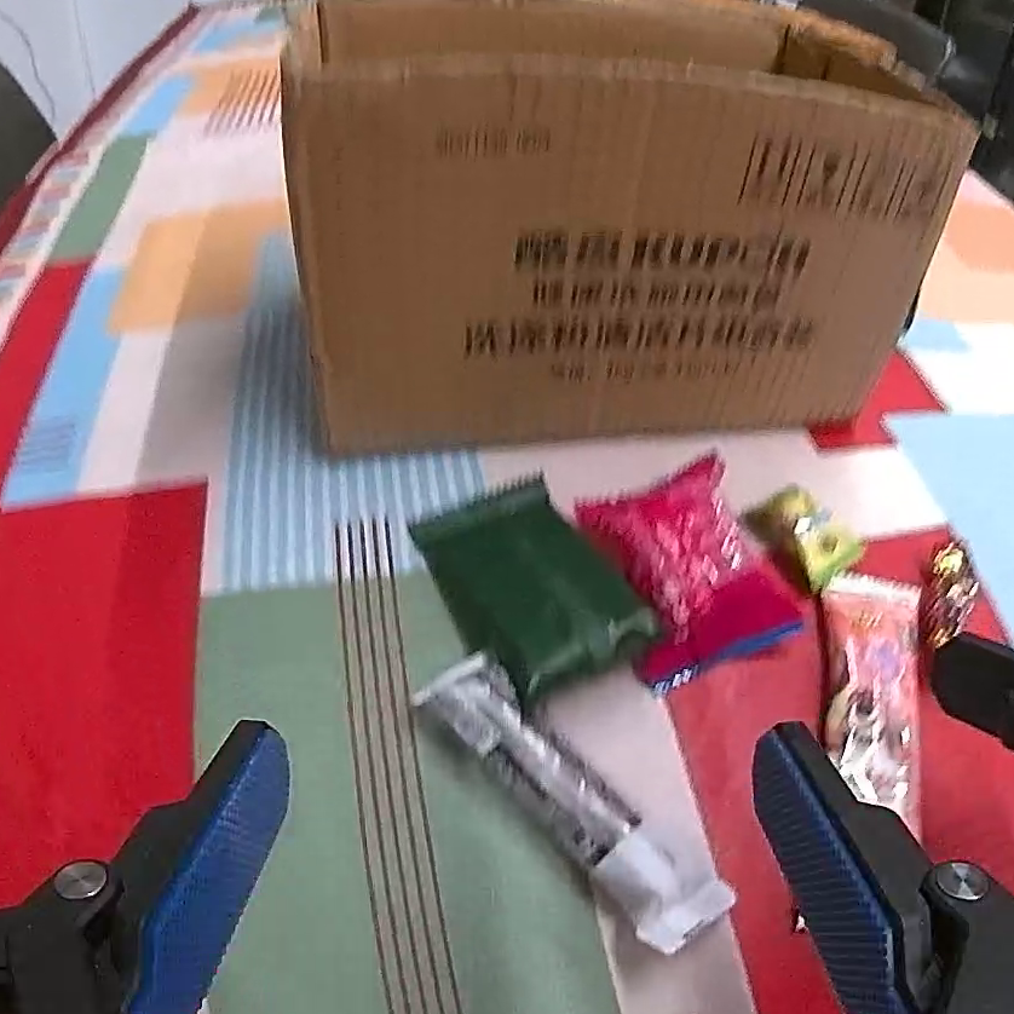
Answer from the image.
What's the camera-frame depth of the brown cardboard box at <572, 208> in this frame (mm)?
211
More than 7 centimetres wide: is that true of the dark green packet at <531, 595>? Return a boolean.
false
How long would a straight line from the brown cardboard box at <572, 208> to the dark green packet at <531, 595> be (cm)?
12.1
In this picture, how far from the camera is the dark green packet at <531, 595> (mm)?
232
